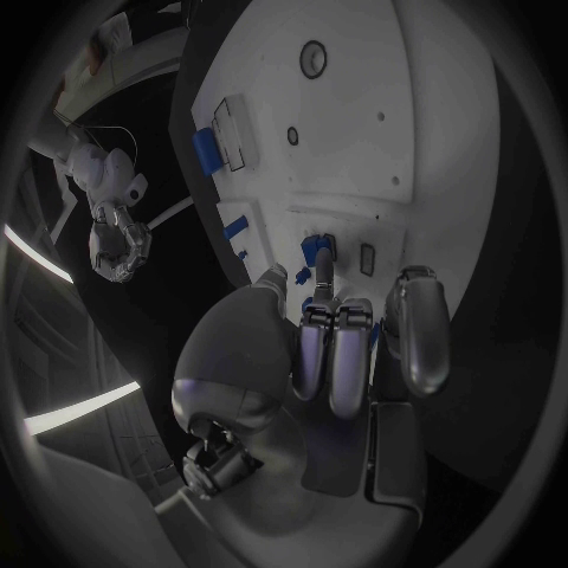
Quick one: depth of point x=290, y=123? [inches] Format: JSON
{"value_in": 3.9}
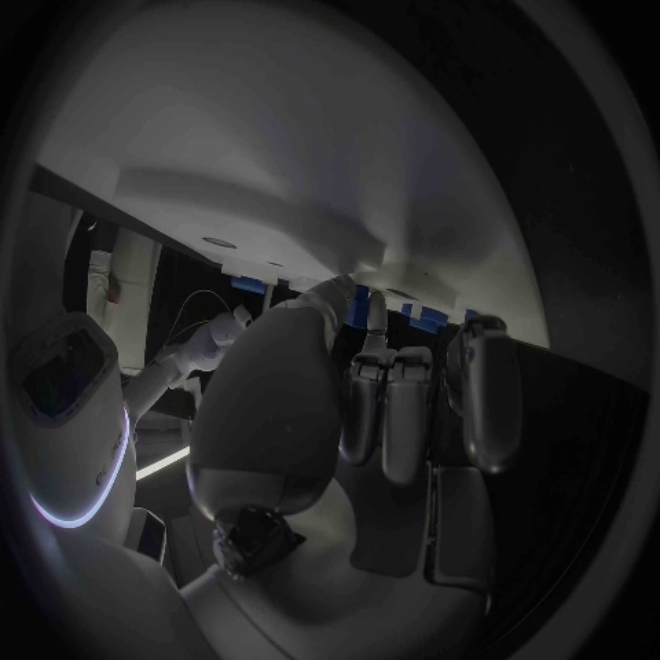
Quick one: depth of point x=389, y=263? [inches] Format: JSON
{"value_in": 3.7}
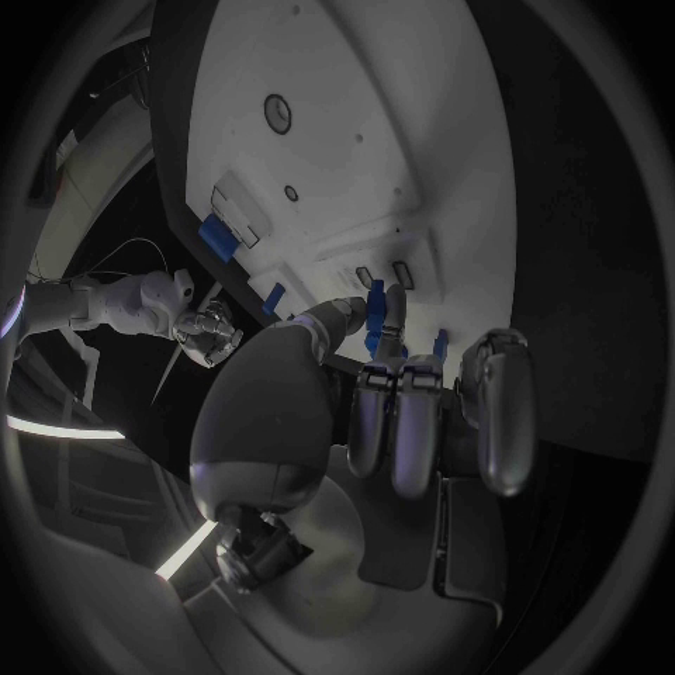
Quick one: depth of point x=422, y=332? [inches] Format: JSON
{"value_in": 7.3}
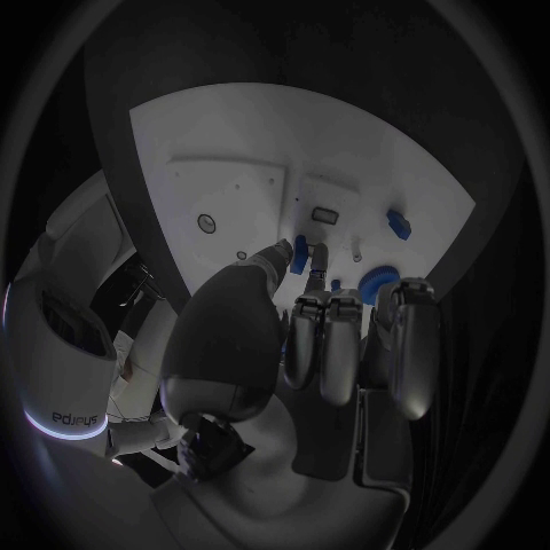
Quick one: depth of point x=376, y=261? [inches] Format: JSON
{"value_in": 6.5}
